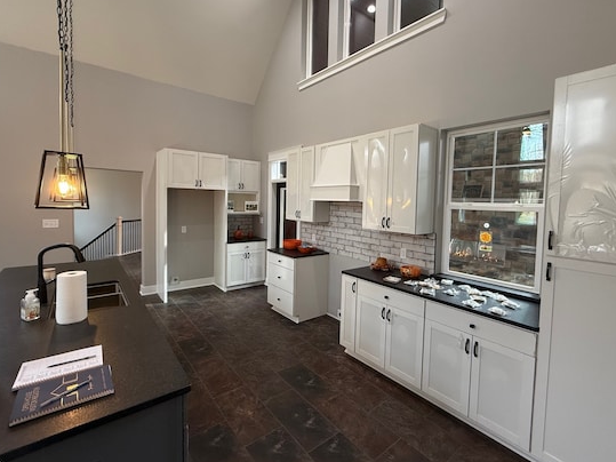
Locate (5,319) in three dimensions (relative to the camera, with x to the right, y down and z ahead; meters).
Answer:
(-1.79, 0.52, 1.85)

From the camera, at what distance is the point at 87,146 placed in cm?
457

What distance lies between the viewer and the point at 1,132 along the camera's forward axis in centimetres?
410

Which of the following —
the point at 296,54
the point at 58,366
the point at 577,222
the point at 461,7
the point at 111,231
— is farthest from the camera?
the point at 111,231

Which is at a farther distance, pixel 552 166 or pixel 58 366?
pixel 552 166

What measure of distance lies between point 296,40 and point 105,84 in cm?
310

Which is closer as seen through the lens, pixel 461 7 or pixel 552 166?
pixel 552 166

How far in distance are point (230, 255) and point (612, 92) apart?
16.6ft

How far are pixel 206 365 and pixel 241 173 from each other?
351 cm

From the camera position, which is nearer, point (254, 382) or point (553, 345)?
point (553, 345)

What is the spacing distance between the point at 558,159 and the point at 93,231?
10.5 meters

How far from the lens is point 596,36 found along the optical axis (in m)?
1.91

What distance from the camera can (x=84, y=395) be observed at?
115cm

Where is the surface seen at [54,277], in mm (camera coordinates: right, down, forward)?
(-2167, 386, 2631)

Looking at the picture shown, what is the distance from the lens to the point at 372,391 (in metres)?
2.67

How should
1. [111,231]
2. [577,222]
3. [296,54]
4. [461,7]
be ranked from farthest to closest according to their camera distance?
[111,231], [296,54], [461,7], [577,222]

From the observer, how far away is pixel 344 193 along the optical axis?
346 centimetres

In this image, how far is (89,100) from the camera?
452 cm

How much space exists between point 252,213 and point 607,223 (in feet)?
16.6

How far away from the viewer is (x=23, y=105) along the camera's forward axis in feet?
13.7

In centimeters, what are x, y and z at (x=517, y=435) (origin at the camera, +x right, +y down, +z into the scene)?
(137, 133, 195)

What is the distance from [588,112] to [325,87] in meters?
3.29

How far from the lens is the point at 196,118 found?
5445 millimetres
